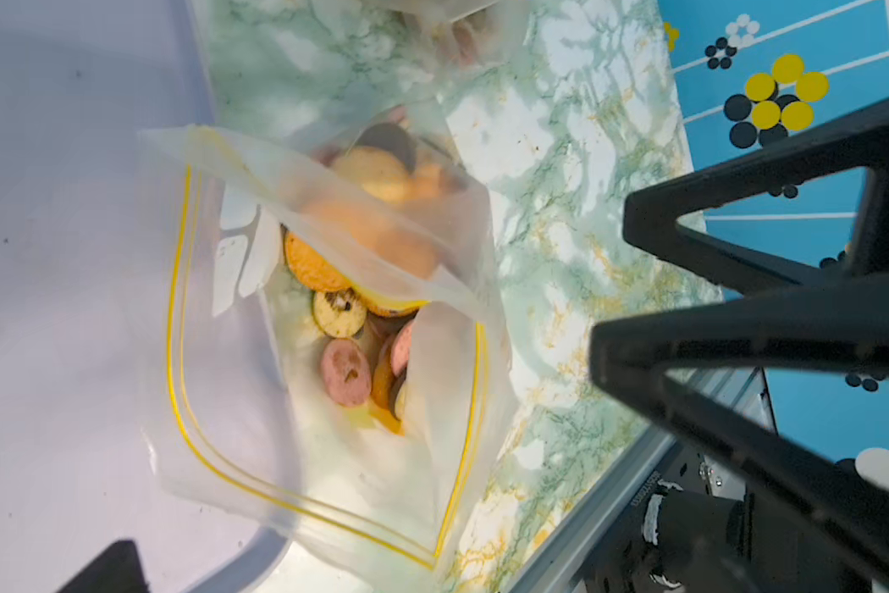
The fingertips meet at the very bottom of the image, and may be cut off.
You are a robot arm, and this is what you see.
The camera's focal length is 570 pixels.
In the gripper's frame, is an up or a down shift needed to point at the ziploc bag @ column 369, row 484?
Move the gripper down.

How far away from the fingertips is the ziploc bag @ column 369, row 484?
About 199 millimeters from the ziploc bag @ column 369, row 484.

